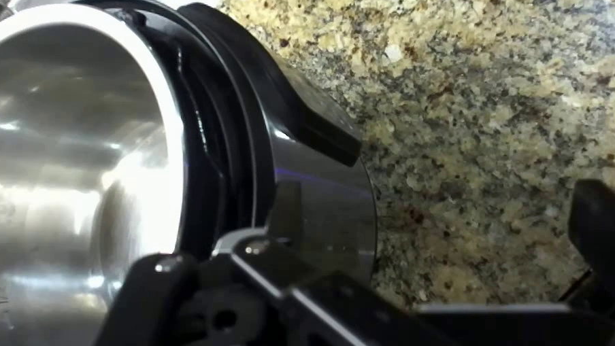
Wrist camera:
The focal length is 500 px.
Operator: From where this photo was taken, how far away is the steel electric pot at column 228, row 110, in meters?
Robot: Looks like 0.226 m.
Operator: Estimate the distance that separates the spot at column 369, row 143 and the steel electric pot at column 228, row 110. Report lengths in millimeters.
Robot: Around 188 mm.
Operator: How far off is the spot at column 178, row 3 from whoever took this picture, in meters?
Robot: Depth: 0.737 m.
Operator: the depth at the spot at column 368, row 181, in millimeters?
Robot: About 340 mm from the camera.
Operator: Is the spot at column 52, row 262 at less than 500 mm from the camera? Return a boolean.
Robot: true
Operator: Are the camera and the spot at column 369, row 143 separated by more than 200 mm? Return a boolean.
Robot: true
